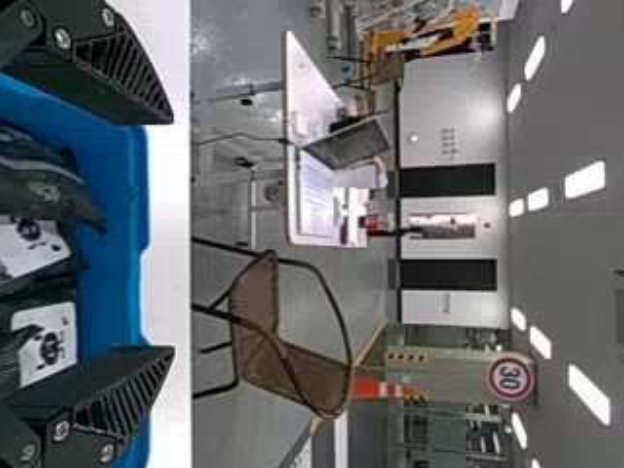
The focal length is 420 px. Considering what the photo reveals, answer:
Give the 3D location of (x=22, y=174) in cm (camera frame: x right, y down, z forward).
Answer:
(-19.4, -4.0, 28.7)

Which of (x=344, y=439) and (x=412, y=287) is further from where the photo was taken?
(x=412, y=287)

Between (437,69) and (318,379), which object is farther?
(437,69)

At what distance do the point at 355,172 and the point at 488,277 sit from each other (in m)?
6.228

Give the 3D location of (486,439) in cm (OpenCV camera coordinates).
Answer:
(287.7, 339.0, 685.3)

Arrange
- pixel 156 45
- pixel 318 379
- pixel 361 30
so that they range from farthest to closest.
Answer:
pixel 361 30 > pixel 318 379 > pixel 156 45

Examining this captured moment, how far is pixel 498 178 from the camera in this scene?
6943 millimetres

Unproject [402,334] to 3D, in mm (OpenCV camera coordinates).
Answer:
(1610, 1777, 7448)

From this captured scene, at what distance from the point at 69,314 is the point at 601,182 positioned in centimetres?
482.2

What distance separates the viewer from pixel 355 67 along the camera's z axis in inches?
207.69

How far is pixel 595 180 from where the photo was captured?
13.661ft

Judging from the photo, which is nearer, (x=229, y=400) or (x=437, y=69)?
(x=229, y=400)

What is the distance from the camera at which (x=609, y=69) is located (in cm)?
392.8

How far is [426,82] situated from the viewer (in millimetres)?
7264

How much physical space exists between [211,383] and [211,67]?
1.597 metres

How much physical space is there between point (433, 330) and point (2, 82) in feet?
25.055

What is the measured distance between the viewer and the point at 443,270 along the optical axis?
23.872 ft

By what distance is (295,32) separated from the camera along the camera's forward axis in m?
3.331

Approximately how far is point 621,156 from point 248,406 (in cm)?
377.8

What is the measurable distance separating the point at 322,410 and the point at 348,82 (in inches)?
159.03

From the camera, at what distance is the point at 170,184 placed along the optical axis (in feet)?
1.786

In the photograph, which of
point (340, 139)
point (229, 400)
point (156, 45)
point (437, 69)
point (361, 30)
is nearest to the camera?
point (156, 45)

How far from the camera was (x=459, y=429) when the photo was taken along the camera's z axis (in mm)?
6948
